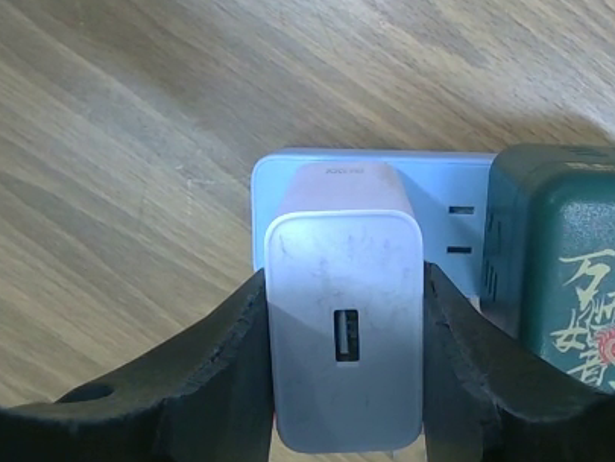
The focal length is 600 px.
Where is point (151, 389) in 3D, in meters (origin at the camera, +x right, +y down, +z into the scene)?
(-0.020, 0.020, 0.081)

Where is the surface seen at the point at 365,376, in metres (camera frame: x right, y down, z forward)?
(0.012, 0.030, 0.125)

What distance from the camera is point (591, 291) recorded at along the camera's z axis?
4.76 inches

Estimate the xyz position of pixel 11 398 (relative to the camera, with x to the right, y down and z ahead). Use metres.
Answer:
(-0.116, 0.066, 0.252)

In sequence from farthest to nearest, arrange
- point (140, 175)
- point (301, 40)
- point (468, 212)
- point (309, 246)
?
point (140, 175) > point (301, 40) > point (468, 212) > point (309, 246)

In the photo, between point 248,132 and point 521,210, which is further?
point 248,132

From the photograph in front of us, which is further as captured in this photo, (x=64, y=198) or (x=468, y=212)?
(x=64, y=198)

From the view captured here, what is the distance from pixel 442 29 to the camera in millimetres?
192

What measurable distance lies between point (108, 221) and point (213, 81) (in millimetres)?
65

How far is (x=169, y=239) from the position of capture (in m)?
0.225

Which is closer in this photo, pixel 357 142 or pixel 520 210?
pixel 520 210

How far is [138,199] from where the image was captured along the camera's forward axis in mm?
222

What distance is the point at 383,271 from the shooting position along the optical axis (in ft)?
0.392

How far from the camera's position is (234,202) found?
0.713ft

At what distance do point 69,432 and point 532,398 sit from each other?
0.050m

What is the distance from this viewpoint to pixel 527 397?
0.070 metres

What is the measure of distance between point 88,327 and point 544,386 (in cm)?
20.0

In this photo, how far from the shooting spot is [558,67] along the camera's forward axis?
0.189 meters

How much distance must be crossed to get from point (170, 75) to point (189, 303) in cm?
8.3

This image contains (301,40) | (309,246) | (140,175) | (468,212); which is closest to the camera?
(309,246)

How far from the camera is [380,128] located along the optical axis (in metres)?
0.203

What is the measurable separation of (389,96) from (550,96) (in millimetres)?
54

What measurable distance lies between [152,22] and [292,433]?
0.475ft
